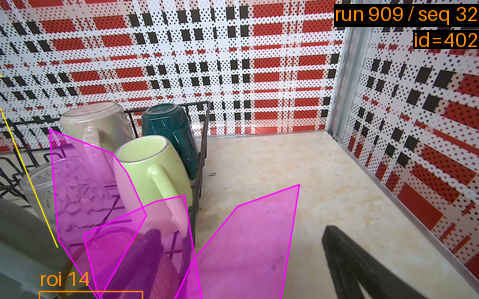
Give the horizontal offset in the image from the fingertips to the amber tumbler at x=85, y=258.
To line the gripper up with the amber tumbler at x=85, y=258, it needs to move 117 mm to the left.

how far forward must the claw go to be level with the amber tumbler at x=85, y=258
The axial distance from the jaws to the amber tumbler at x=85, y=258 is 16 mm.

